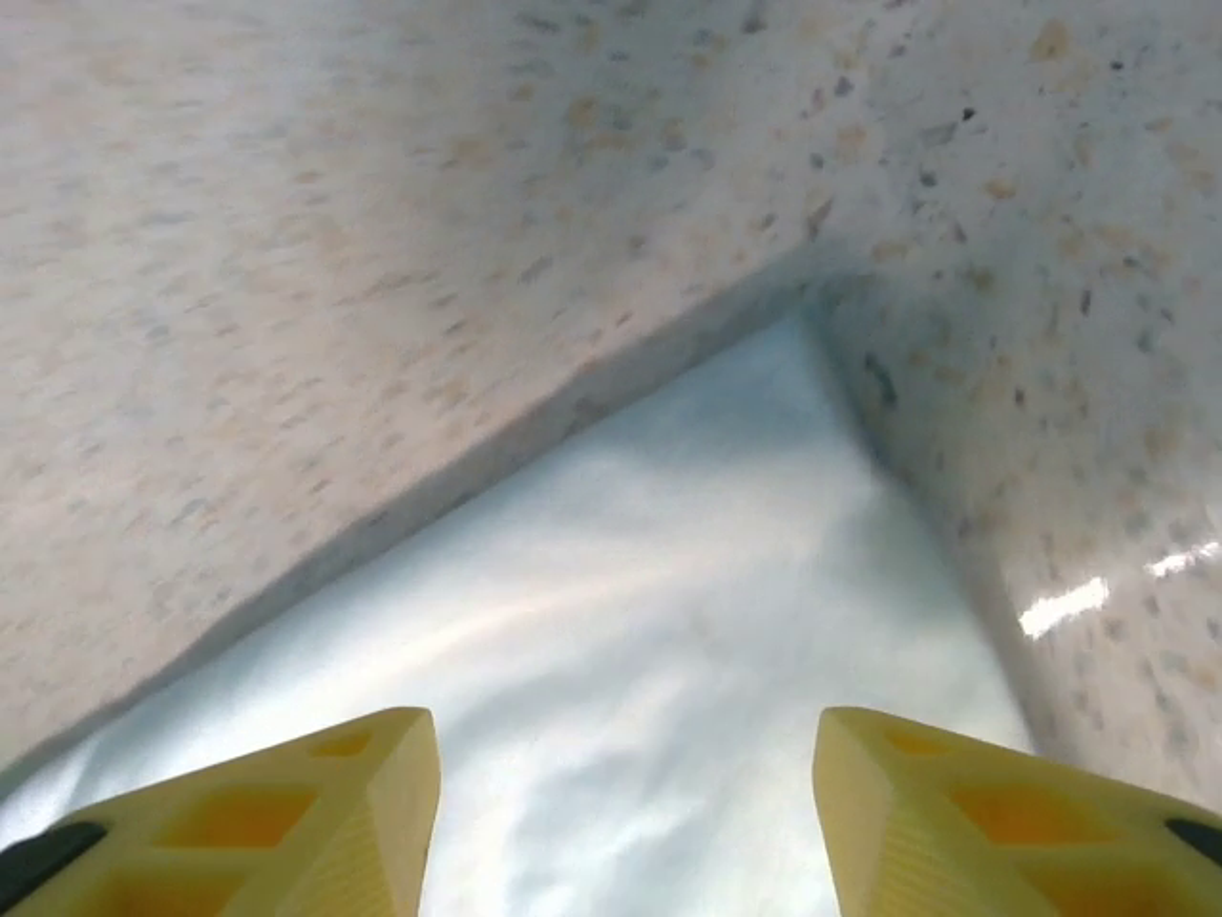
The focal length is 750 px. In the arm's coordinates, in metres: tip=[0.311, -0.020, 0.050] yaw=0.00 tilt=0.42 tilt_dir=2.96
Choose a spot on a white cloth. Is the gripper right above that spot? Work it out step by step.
White cloth: at (625, 635)
Where the gripper would land: (720, 585)
Offset right in the picture ≈ -0.018 m
Offset up in the picture ≈ -0.016 m
Picture right, in the arm's axes = (cos(yaw), sin(yaw)) = (cos(0.00), sin(0.00)) = (1.000, 0.000)
Picture up, in the arm's axes = (-sin(yaw), cos(yaw)) = (0.000, 1.000)
Move = offset right × picture right + offset up × picture up = -0.018 × (1.000, 0.000) + (-0.016) × (0.000, 1.000) = (-0.018, -0.016) m
Target = tip + move = (0.311, -0.020) + (-0.018, -0.016) = (0.293, -0.036) m
Length of the move = √((-0.018)² + (-0.016)²) = 0.024 m
Lined up (within 0.02 m)? 0.024 ≥ 0.02, so no
